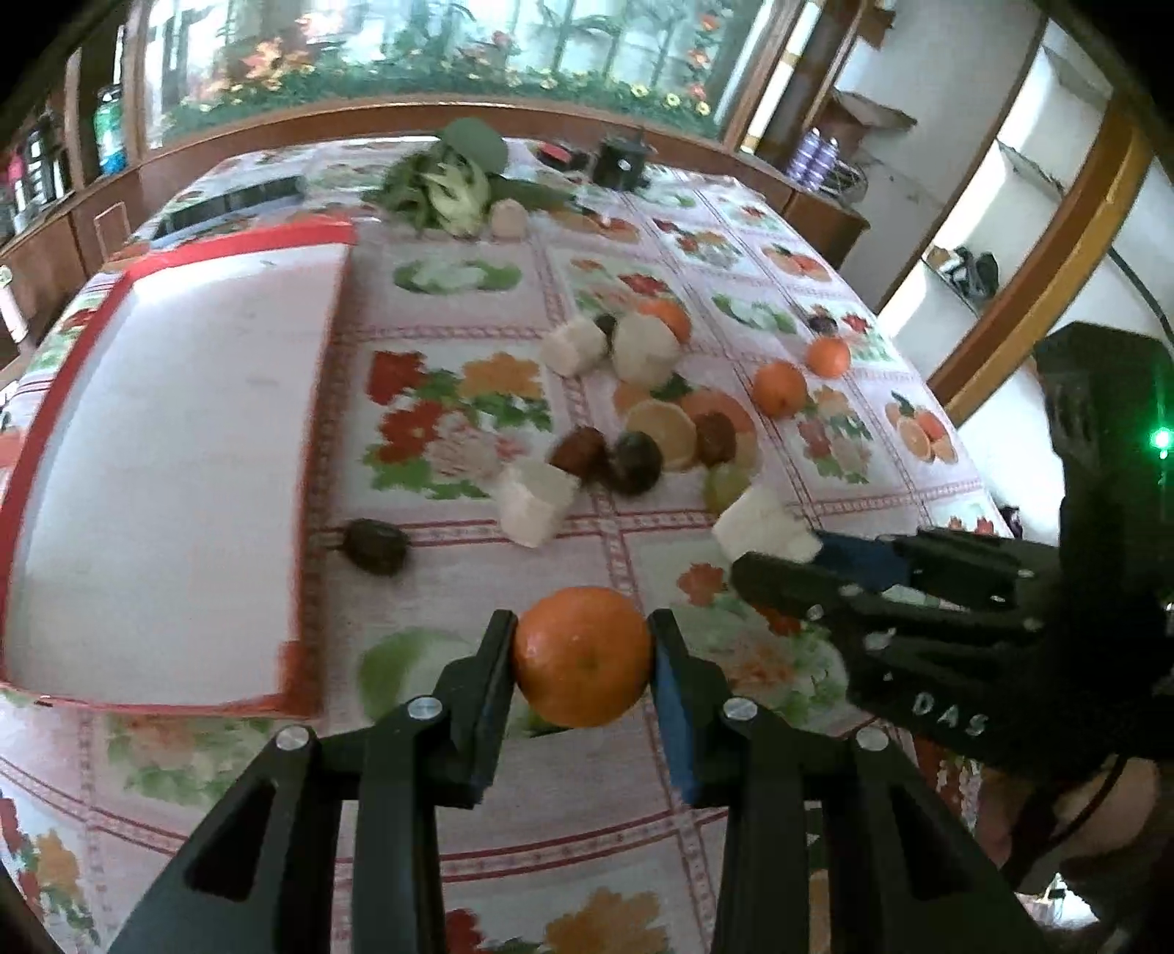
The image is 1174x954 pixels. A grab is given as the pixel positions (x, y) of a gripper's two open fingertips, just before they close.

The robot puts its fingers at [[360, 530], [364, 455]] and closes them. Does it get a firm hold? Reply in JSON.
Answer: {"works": false, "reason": "finger_hits_object"}

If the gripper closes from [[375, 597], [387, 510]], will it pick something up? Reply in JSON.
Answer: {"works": true}

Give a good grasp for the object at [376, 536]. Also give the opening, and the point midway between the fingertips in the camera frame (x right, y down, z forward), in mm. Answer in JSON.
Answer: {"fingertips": [[368, 602], [386, 505]], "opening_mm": 40, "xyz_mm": [-75, 17, 155]}

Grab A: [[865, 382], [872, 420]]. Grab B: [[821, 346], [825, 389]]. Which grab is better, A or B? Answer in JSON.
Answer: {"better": "B", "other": "misses"}

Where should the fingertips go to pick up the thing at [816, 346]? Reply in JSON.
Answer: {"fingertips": [[793, 348], [850, 380]]}

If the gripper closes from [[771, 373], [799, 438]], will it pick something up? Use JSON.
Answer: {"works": true}

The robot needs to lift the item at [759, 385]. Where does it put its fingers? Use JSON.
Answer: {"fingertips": [[748, 359], [806, 445]]}

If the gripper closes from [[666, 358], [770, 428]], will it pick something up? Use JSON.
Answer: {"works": false, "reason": "finger_hits_object"}

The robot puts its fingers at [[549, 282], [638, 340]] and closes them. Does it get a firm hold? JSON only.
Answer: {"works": false, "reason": "finger_hits_object"}

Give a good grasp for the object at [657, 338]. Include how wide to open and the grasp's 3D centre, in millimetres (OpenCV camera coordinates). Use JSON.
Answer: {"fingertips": [[624, 308], [668, 405]], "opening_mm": 86, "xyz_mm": [37, -89, 249]}

